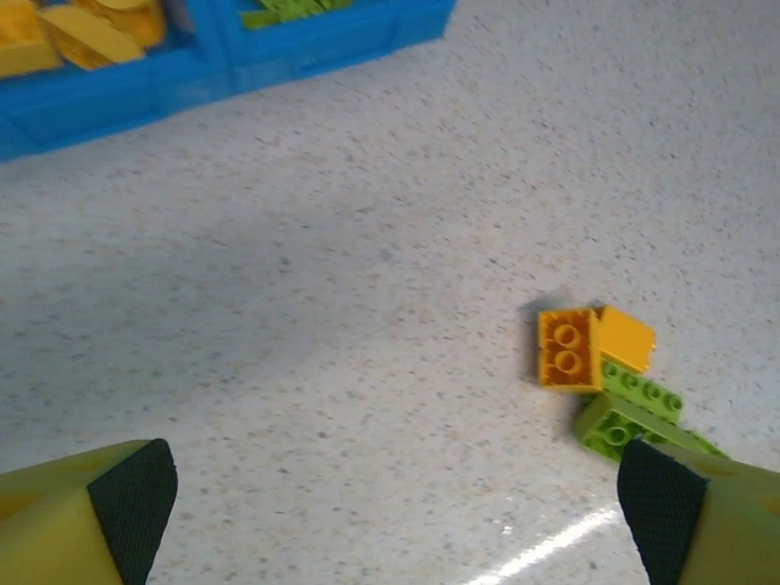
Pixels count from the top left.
For someone standing behind the camera and looking the same way, is the orange lego at column 569, row 365 to their left or right?
Answer: Right.
Say someone nudges the studded green brick at column 622, row 383 straight toward the middle of the picture. Would it slide right or left?
Answer: Left.
